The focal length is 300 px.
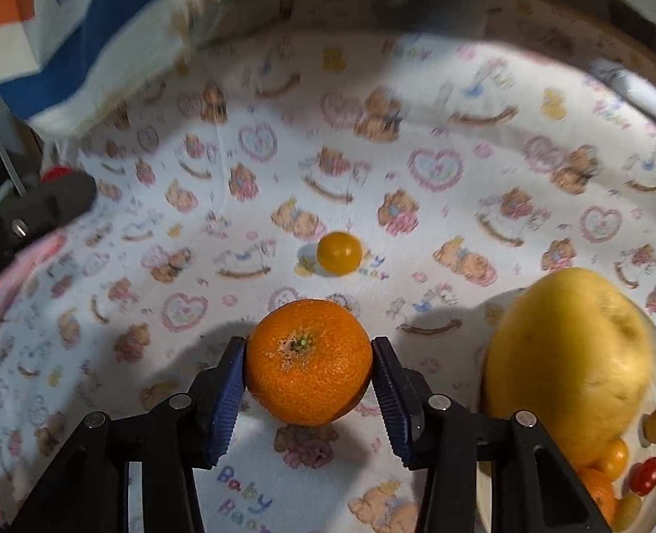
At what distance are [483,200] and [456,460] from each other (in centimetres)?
17.1

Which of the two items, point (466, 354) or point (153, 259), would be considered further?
point (153, 259)

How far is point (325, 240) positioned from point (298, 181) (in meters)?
0.063

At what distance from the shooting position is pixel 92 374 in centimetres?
15.1

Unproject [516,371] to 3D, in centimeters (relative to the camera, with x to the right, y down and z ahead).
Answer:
(7.3, 4.0, 9.6)

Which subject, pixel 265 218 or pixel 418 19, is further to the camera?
pixel 265 218

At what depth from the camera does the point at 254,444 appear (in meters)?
0.130

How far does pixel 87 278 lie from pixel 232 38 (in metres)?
0.242

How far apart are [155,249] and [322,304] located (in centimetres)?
19.4

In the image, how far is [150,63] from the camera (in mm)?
131

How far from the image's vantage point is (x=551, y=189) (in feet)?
0.500

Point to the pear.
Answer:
[565, 357]

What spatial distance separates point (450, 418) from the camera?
71 millimetres

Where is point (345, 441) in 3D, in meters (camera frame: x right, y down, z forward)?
(0.010, 0.085, 0.131)

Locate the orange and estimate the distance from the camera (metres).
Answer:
[308,362], 0.095 metres

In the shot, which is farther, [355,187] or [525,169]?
[355,187]

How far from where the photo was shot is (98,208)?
312 mm

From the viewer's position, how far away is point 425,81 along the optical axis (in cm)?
14.1

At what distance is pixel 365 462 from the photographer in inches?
4.82
